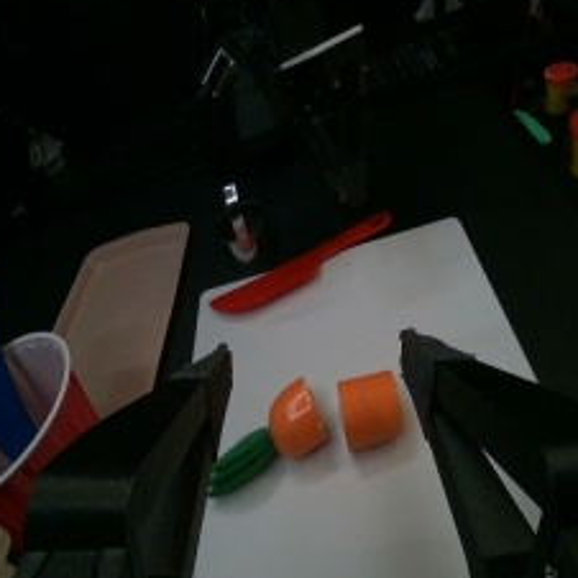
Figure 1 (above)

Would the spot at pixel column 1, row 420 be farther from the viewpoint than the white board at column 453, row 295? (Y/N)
N.
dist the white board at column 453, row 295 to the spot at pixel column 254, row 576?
9.5 inches.
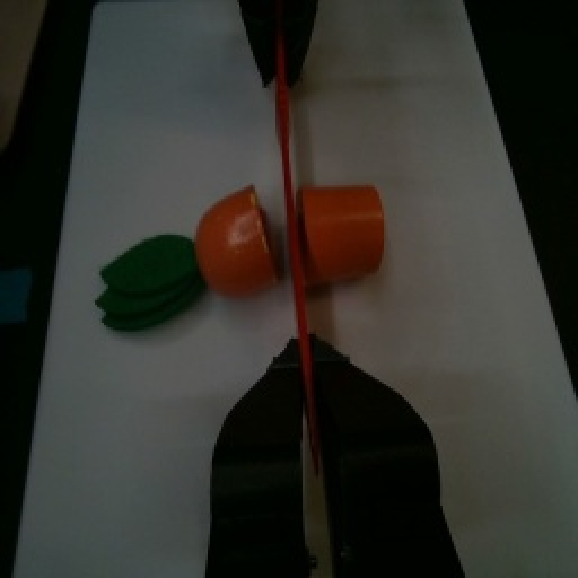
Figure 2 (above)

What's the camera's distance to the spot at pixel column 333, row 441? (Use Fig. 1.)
12.3 inches.
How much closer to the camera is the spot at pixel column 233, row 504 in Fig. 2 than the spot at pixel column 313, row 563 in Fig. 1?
7.7 inches.
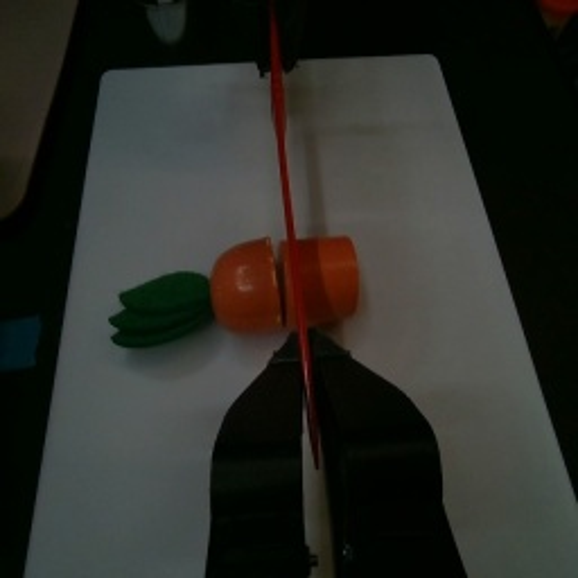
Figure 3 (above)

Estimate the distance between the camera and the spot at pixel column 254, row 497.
2.8 inches.
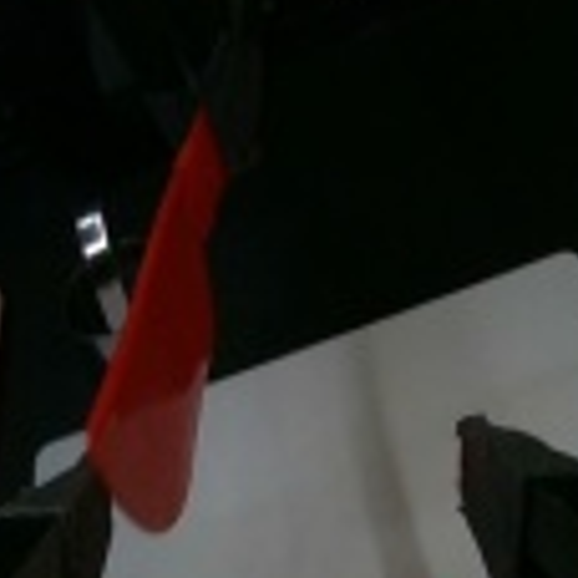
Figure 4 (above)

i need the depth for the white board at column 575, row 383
14.5 inches.
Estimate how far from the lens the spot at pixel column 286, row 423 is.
15.3 inches.
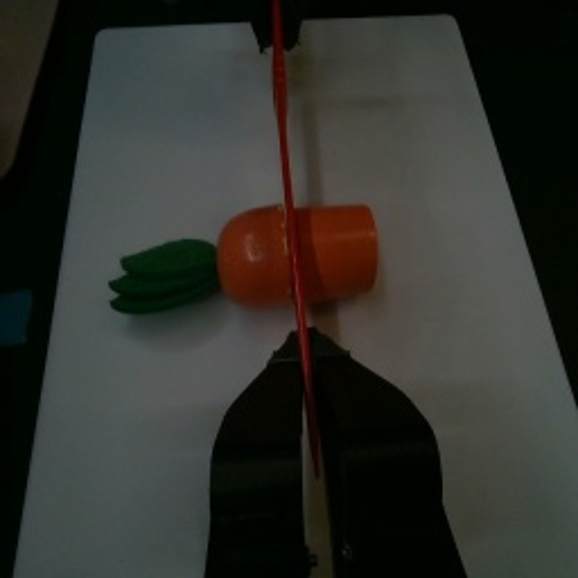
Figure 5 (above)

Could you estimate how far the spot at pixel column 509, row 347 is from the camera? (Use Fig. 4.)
15.3 inches.
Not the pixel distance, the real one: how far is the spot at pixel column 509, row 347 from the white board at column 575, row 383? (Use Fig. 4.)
1.3 inches.
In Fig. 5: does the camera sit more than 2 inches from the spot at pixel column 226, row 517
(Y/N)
Y.
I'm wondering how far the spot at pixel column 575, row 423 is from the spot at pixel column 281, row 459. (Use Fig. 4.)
5.2 inches.
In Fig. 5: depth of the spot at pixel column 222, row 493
2.8 inches.
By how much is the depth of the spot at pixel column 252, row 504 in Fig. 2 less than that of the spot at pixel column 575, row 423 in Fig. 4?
11.3 inches.
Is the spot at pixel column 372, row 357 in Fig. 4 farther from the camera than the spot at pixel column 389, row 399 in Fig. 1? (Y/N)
Y.
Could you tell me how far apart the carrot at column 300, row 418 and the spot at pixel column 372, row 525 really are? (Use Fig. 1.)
2.9 inches.
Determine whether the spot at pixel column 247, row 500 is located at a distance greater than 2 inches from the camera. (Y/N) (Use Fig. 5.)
Y.
